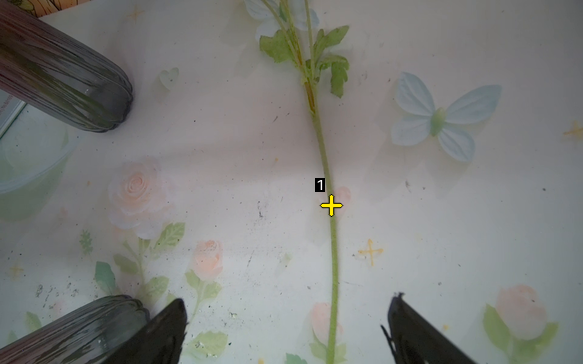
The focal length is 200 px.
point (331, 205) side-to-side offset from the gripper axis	5.1 cm to the right
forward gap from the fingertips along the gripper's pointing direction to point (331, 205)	14.4 cm
